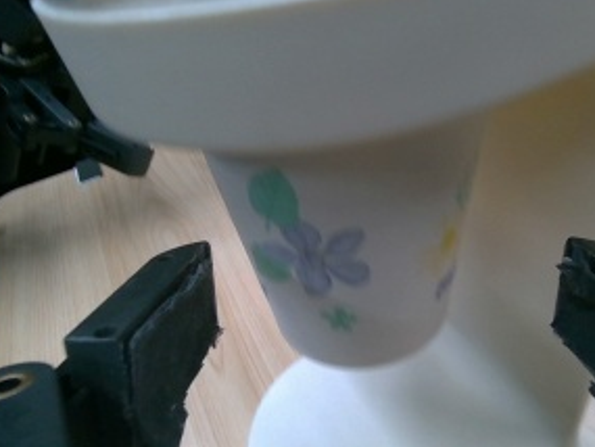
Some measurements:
In this image, the depth of the flowered paper cup near [351, 264] is roughly 9.3 cm.
Of point [343, 186] and point [366, 312], the one nearer the lens is point [343, 186].
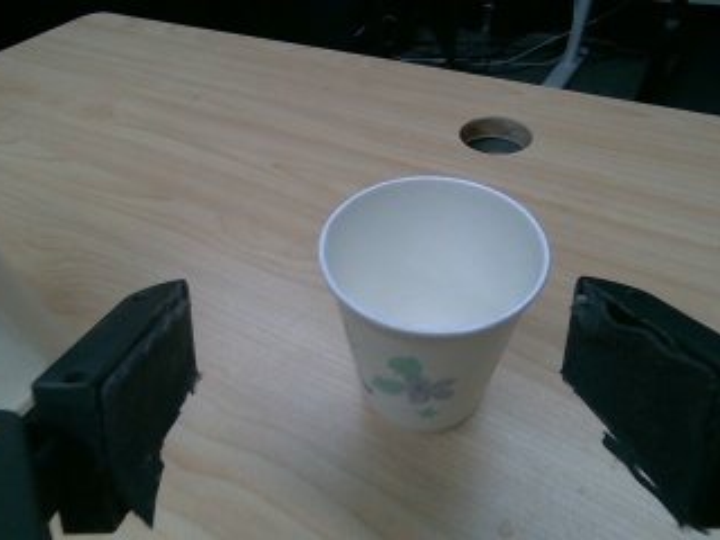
In this image, the depth of the cup near [435, 298] is roughly 20.1 cm.
Of point [552, 361] and point [367, 136], the one nearer the lens is point [552, 361].
